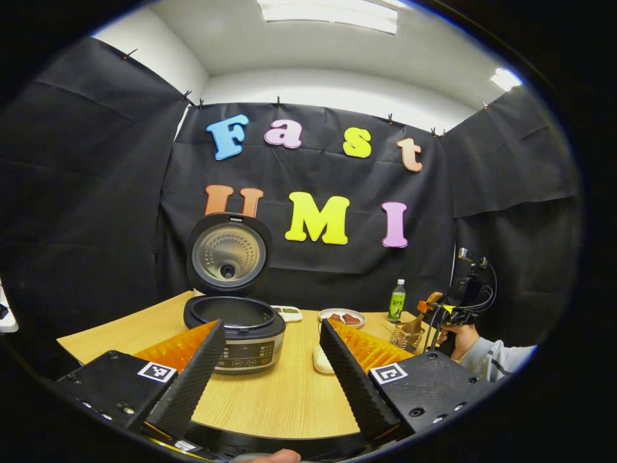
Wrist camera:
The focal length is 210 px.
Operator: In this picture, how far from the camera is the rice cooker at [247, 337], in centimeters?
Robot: 33.6cm
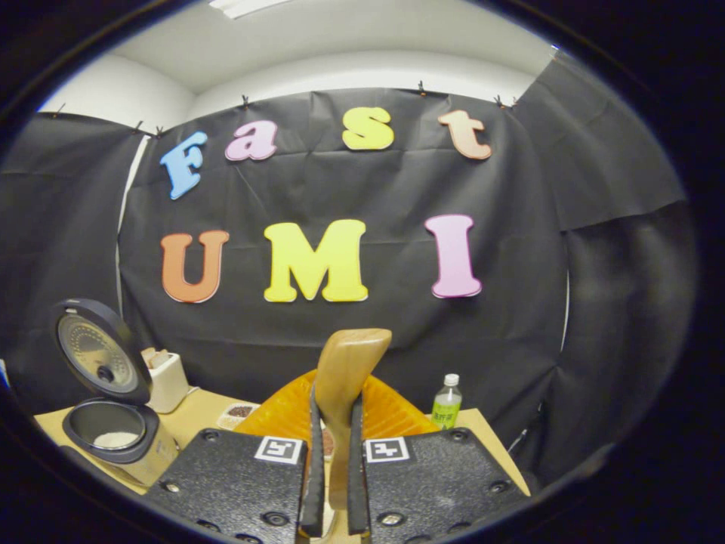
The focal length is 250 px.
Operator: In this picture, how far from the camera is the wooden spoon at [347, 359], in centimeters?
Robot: 10.0cm
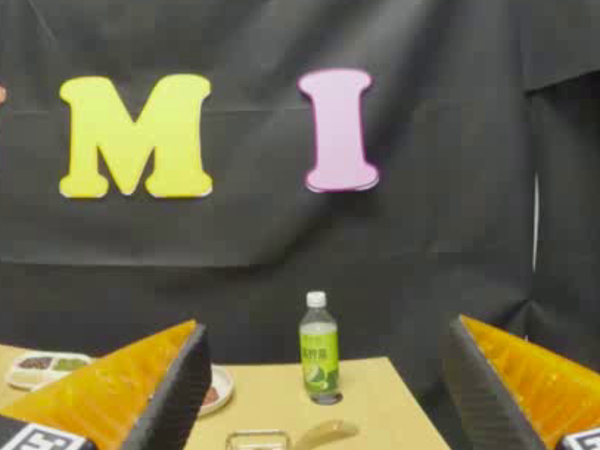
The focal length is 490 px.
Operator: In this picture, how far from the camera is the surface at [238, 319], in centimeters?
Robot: 112.9cm
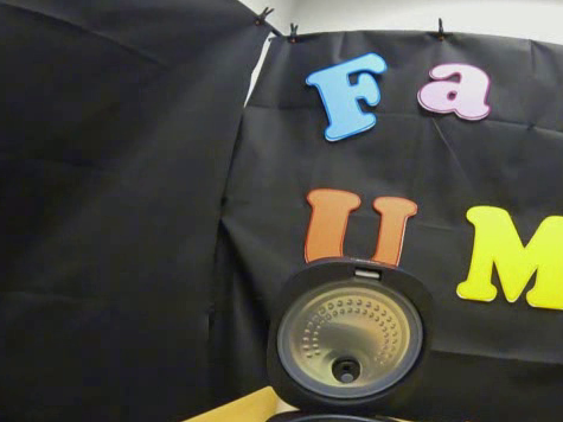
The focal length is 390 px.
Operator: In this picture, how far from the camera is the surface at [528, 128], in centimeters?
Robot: 97.8cm
